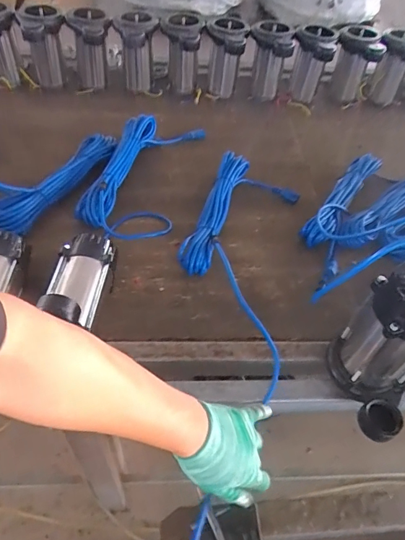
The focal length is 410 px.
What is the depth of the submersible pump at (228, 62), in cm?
118.7
